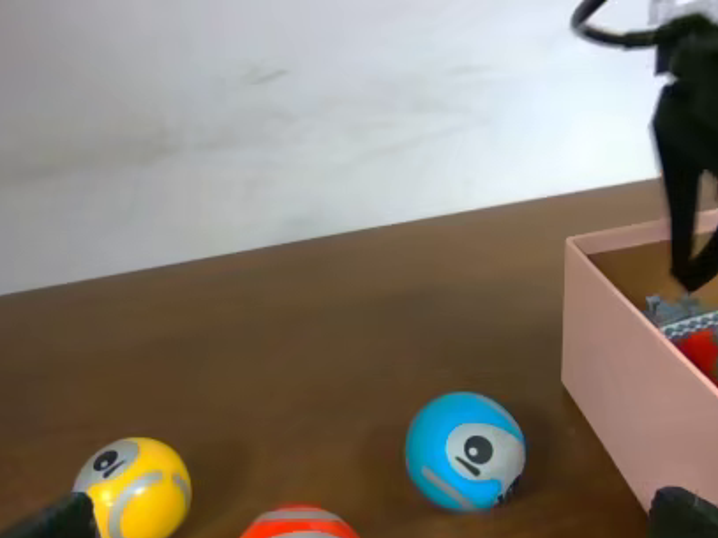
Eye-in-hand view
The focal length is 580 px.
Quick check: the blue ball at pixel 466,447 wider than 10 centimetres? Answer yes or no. no
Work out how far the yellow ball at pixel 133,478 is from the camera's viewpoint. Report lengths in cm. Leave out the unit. 27.6
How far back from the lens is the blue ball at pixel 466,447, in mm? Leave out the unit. 263
